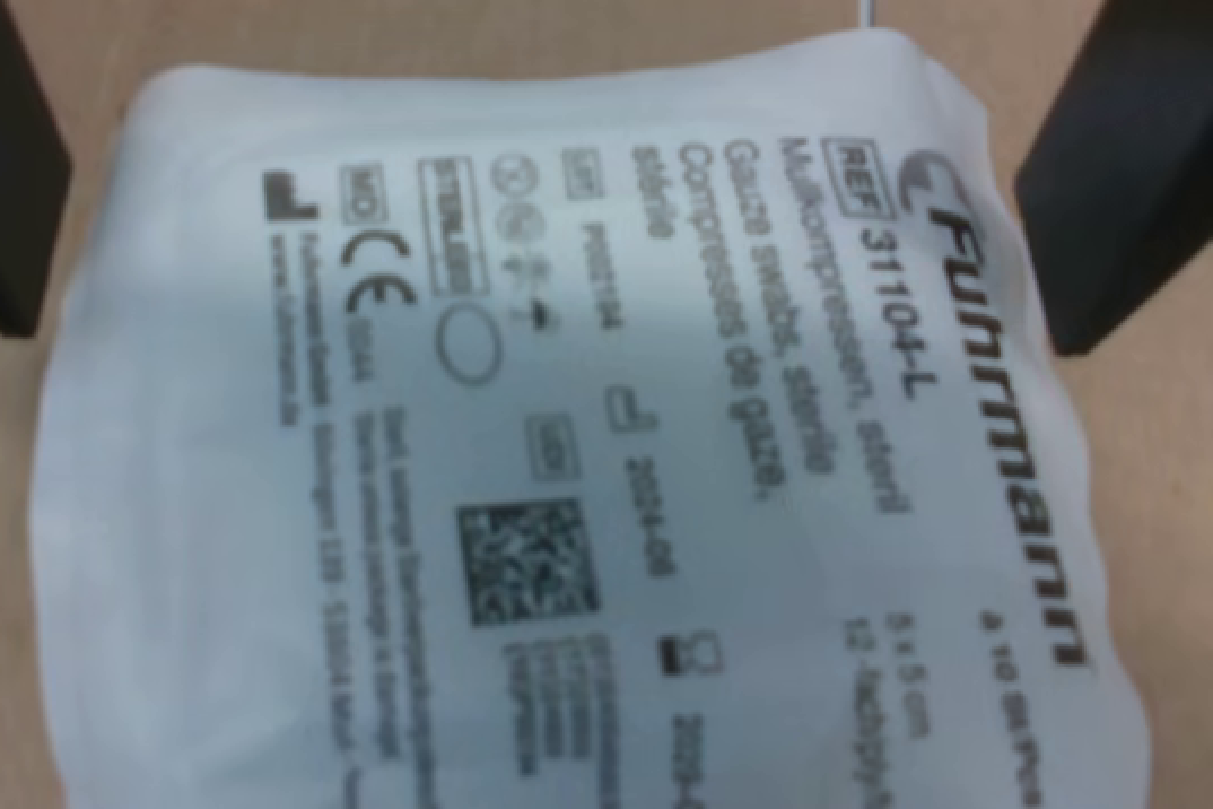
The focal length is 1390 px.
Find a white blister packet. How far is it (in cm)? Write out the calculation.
Location: (563, 475)
Opposite edges: (39, 454), (1085, 454)
Size in the image = 1085 - 39 = 1046 px
True size: about 7.6 cm
Depth = focal length * true size / size in the image = 1390 * 7.6 / 1046 = 10.1 cm
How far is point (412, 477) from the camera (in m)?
0.091
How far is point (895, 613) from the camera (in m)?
0.090
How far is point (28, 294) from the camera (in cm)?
11.1
